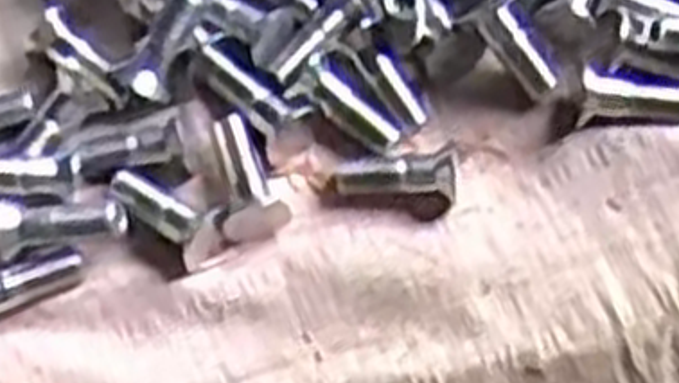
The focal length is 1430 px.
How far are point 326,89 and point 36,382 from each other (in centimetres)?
11.7

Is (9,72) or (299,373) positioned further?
(9,72)

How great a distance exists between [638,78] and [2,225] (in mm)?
189

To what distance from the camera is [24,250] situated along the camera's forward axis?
410mm

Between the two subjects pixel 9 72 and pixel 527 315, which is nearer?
pixel 527 315

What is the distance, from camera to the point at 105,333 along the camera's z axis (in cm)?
40.8

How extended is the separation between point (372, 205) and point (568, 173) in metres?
0.059

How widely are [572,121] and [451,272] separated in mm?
59

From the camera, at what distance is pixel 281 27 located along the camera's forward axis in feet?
1.414

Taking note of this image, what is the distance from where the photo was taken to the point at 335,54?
428mm

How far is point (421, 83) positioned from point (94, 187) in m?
0.102

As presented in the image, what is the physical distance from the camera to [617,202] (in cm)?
41.4

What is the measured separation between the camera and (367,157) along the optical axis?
0.423 m

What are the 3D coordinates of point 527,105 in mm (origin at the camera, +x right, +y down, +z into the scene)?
(57, -26, 429)

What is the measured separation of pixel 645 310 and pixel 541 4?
9.8cm

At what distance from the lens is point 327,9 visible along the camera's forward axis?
1.424ft

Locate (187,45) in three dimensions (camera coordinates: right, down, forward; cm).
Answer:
(-4.5, -4.3, 42.5)

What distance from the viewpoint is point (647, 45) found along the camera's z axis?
1.371 feet

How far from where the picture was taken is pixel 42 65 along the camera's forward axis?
0.434 m

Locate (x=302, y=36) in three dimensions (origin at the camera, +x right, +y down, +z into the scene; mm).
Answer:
(-11, -47, 433)
